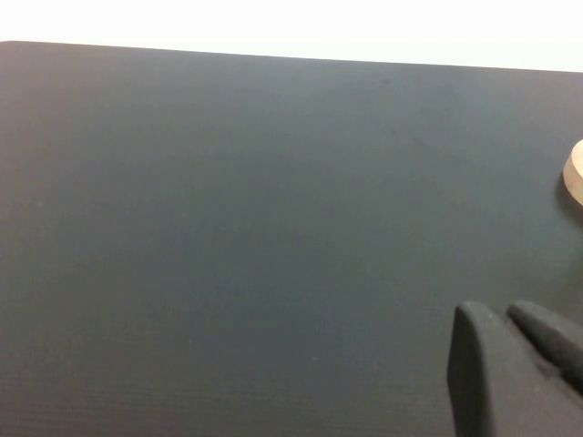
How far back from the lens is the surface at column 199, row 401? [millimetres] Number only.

255

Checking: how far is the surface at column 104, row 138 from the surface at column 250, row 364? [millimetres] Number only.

249

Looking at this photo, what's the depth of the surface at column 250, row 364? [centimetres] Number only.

27.1

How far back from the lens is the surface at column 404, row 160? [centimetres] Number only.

40.7

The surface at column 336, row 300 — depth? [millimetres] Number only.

300

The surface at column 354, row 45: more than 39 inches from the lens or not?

No

